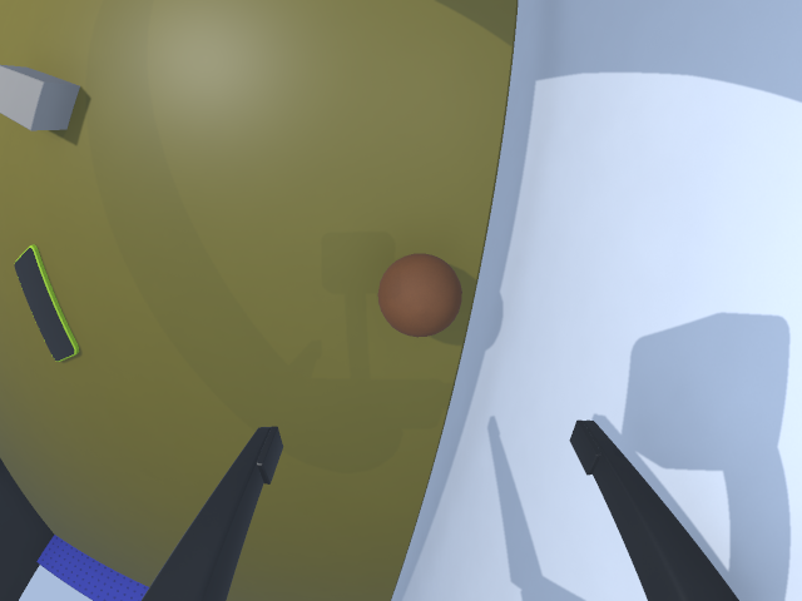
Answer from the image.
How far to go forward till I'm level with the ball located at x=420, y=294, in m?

around 0.108 m

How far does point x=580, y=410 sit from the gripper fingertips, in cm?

around 8.7 cm

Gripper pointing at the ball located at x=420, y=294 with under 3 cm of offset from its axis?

yes

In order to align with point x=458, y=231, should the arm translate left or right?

right

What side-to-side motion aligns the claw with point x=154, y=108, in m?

left by 0.212 m

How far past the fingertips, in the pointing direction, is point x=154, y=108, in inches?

around 6.6 in

